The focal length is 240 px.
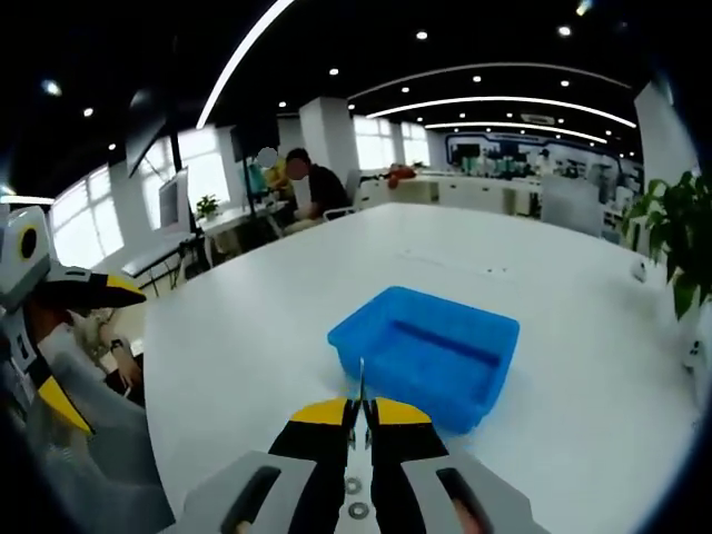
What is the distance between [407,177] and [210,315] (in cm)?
313.0

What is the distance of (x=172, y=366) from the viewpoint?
0.267 metres

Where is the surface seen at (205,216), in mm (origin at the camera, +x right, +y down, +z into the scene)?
(-1973, -872, 2468)

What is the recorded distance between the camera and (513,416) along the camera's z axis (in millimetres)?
159

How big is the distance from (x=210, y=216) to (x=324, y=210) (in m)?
1.716

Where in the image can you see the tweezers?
(361, 385)

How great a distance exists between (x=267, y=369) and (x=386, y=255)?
0.370 meters

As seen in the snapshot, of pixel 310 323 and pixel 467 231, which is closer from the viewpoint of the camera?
pixel 310 323

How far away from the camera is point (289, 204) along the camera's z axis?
7.637ft

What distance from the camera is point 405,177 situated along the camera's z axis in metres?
2.938

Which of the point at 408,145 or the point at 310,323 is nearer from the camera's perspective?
the point at 310,323

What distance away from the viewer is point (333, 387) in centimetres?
23.1

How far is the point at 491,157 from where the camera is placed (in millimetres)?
4244

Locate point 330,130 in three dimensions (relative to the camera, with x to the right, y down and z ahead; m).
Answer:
(-0.470, -2.588, 3.340)

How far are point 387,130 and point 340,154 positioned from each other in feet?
8.252

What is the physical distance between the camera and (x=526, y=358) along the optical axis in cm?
21.4

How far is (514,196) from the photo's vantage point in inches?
94.07

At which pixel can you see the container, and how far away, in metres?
[428, 350], 0.258 metres
